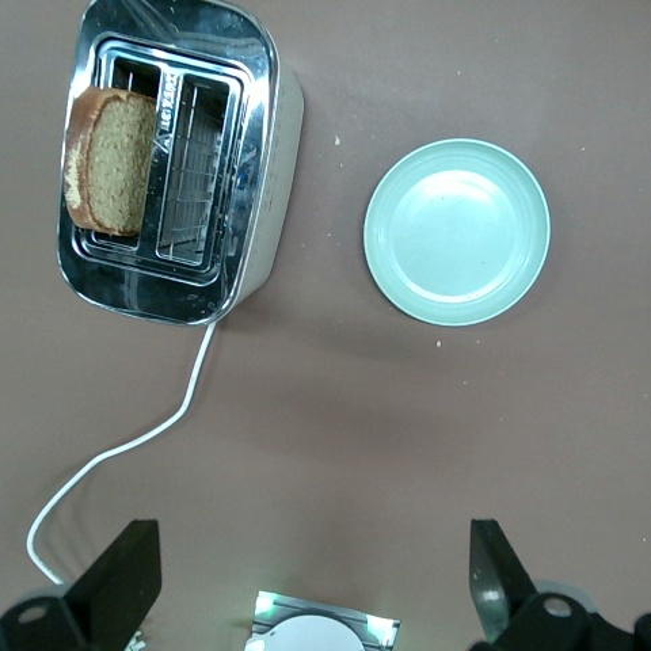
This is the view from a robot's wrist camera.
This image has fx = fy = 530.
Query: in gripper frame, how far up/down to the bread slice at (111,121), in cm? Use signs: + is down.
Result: -19.1
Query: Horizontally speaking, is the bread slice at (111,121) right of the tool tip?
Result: no
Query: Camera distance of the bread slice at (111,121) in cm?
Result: 36.6
